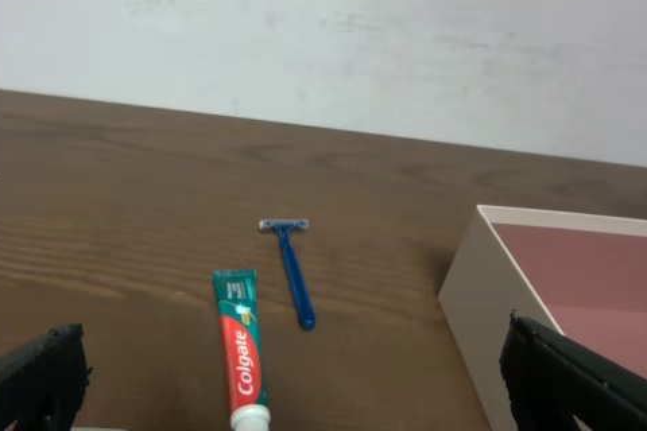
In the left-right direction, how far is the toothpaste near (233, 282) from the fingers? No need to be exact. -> left 4 centimeters
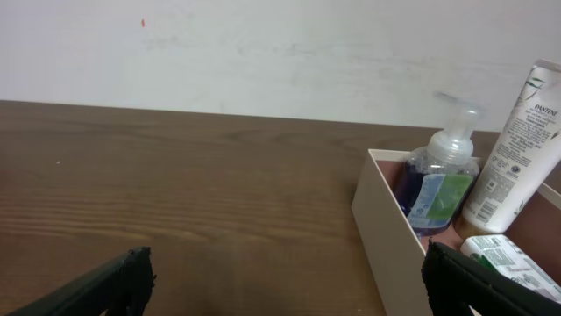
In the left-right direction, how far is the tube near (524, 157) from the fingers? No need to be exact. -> right 24 centimeters
